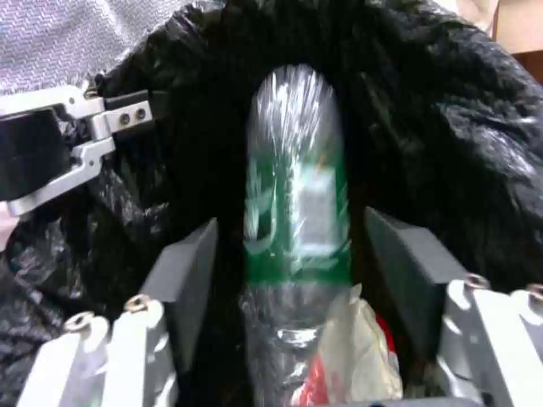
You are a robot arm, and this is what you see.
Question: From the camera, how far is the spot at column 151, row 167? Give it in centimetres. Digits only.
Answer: 20.7

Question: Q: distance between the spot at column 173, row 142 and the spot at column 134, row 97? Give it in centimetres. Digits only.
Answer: 3.8

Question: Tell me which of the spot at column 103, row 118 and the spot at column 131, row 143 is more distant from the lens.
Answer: spot at column 131, row 143

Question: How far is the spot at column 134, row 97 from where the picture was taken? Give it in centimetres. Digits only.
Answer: 18.5

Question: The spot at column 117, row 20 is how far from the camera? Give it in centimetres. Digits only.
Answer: 44.3

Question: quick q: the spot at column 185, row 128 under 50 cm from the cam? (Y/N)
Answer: Y

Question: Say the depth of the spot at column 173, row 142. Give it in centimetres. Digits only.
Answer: 21.5

